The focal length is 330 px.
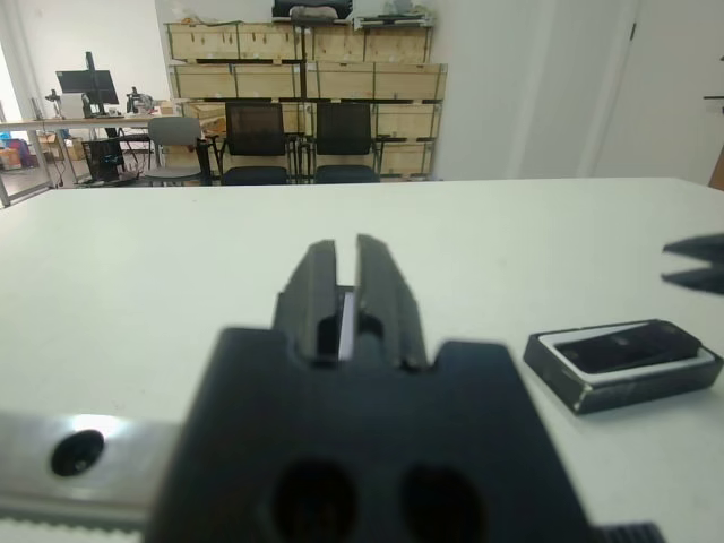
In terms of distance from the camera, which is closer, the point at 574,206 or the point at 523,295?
the point at 523,295

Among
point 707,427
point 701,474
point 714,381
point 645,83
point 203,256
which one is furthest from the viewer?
point 645,83

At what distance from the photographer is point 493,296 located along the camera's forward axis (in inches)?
11.84

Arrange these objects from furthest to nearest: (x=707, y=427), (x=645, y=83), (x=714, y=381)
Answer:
(x=645, y=83) > (x=714, y=381) > (x=707, y=427)

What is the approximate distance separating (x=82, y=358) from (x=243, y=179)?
7.637ft

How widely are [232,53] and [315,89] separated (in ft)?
2.447

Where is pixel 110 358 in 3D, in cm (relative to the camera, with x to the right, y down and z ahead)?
(-15.9, 5.8, 22.8)

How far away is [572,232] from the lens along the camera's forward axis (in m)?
0.447

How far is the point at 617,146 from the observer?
2.231 meters

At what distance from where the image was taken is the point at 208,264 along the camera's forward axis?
1.176ft

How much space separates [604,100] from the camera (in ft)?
7.365

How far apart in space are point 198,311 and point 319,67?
3.028 m

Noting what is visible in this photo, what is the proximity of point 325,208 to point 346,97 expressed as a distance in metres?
2.718

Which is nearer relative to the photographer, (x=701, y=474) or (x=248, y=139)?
(x=701, y=474)

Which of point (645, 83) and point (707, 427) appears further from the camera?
point (645, 83)

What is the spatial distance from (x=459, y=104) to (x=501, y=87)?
0.351m

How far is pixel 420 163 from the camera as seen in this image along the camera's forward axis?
315.8 centimetres

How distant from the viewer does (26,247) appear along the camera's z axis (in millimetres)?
398

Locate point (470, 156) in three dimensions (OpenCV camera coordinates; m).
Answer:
(1.119, -1.022, 2.922)

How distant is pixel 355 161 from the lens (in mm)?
2910

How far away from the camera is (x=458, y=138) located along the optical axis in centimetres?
293.9

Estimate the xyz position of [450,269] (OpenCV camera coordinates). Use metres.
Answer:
(0.113, -0.004, 0.348)

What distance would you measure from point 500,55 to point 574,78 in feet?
1.848
